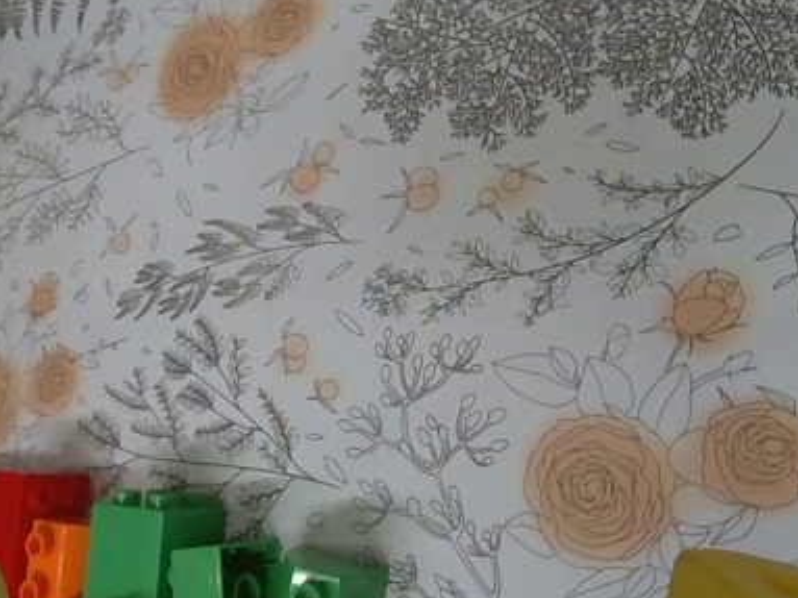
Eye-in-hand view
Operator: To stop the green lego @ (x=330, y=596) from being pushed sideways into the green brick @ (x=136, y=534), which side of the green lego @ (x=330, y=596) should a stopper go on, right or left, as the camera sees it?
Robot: left
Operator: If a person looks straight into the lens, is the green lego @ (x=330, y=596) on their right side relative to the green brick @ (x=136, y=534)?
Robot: no
